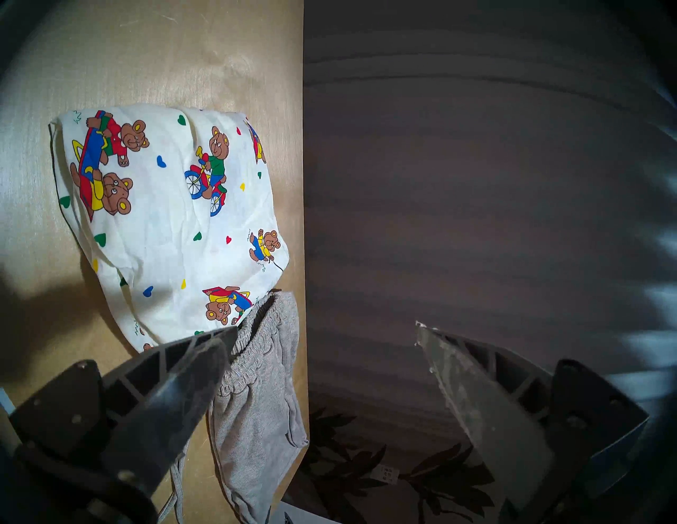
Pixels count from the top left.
What's the depth of the surface at x=478, y=187 in this frame? Give it in meters. Number only. 0.810
What is the depth value of the surface at x=460, y=160? Give it in meters. Number only. 0.804
Camera distance of the surface at x=237, y=111? Give it in meters. Number only. 0.301
What is the depth value of the surface at x=155, y=112? Give it in meters. Number only. 0.171
Which object has the greater depth, the surface at x=243, y=85 or the surface at x=492, y=69? surface at x=492, y=69
i need the depth for the surface at x=253, y=277
Give it in meters. Number only. 0.291
What is the direct line distance between the surface at x=253, y=277 and the surface at x=243, y=85? Give it in meters. Number only. 0.244
Find the distance between the surface at x=478, y=187 and the surface at x=492, y=69. Give it in meters. Number only. 0.381
